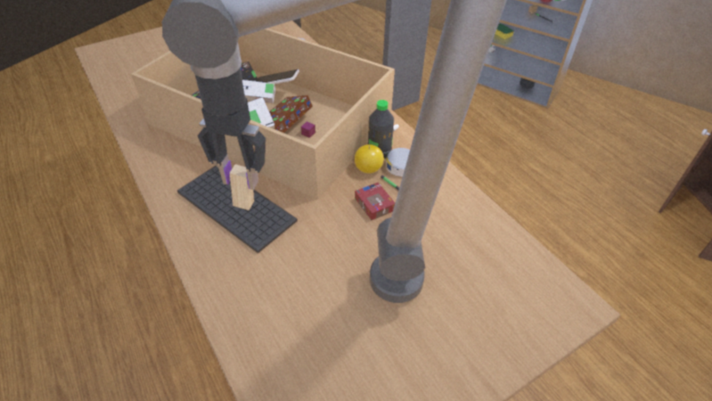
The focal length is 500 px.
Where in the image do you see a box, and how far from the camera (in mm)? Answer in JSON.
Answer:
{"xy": [374, 200], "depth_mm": 1235}

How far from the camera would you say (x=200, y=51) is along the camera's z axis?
634 mm

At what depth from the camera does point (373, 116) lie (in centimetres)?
130.4

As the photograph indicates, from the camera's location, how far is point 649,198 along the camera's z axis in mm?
2494

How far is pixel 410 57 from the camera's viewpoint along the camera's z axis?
108.60 inches

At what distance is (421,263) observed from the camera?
98.1 centimetres

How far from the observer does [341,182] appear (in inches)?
51.98

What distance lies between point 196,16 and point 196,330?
1608 millimetres

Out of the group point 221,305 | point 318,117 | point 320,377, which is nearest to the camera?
point 320,377

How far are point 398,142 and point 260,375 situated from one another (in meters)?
0.758

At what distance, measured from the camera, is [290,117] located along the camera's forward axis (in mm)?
1414

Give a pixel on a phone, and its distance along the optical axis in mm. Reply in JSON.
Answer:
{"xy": [278, 77], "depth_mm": 1521}

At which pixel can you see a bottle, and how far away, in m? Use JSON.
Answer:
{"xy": [381, 127], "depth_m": 1.303}

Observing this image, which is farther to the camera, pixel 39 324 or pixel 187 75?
pixel 39 324

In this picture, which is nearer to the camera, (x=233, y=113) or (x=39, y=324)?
(x=233, y=113)

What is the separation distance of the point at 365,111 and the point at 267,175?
312 mm

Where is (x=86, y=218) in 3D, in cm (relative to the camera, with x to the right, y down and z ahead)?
(-126.5, 8.6, 235.5)

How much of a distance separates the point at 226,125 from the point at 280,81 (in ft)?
2.583

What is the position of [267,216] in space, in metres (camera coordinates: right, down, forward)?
(-0.214, 0.040, 1.213)

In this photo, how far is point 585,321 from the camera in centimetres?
104.5
